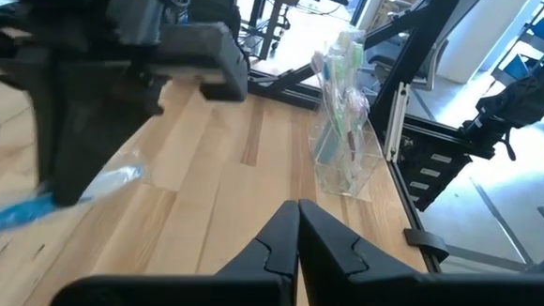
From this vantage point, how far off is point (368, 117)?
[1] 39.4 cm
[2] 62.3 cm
[2] 62.3 cm
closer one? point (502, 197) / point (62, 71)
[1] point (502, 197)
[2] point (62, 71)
[2] point (62, 71)
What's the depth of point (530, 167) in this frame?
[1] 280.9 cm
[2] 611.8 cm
[1] 280.9 cm
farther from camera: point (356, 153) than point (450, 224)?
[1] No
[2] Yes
[1] No
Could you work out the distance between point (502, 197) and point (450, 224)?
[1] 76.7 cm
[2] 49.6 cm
[1] 76.7 cm
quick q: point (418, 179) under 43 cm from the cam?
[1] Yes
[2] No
[2] No
